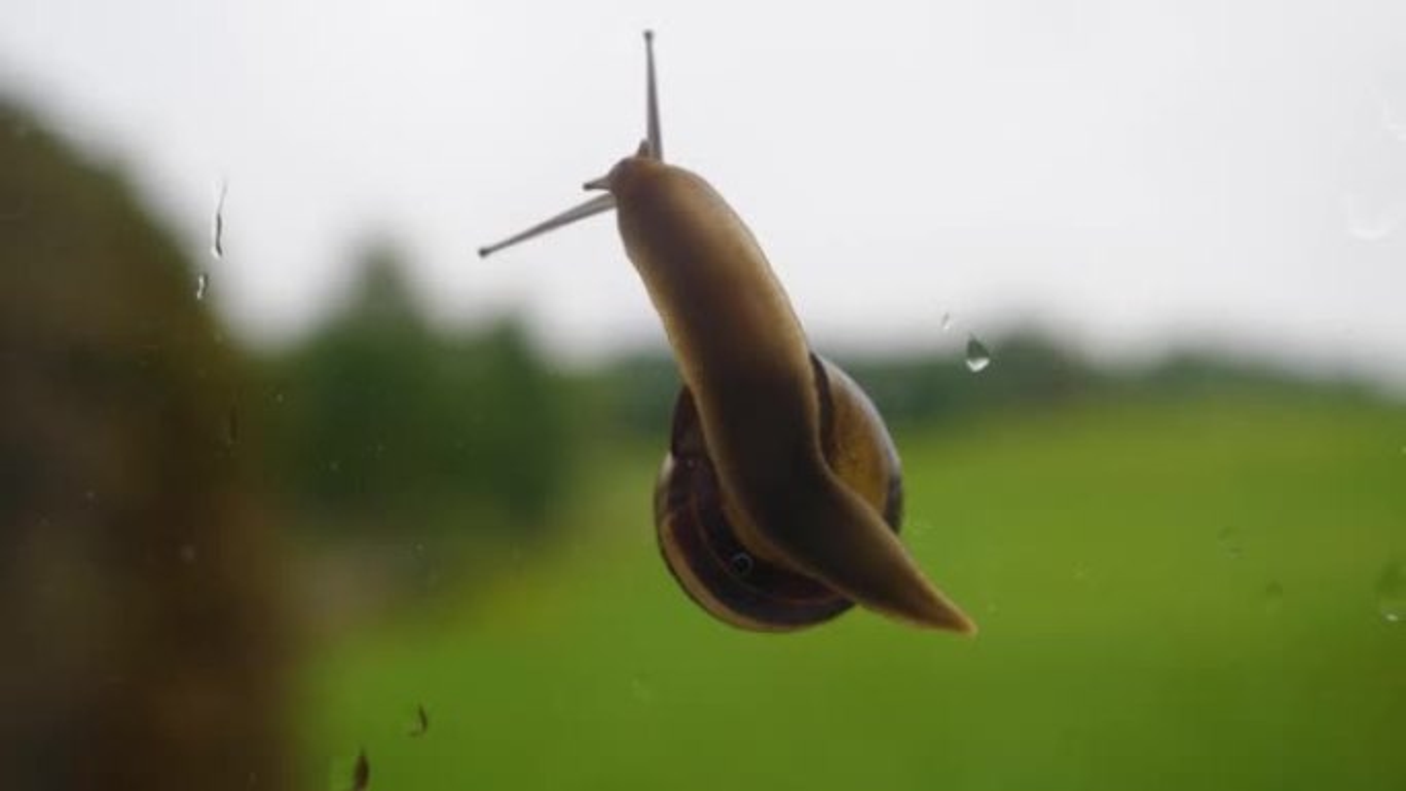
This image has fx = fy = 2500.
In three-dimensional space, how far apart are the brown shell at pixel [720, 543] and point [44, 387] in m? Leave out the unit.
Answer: 0.078
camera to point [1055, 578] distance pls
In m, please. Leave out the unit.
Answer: 0.208
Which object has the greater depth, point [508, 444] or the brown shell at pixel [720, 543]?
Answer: point [508, 444]
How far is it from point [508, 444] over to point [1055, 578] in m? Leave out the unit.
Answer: 0.053
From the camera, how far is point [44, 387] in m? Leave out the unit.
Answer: 0.234
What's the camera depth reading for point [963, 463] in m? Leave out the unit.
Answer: 0.215
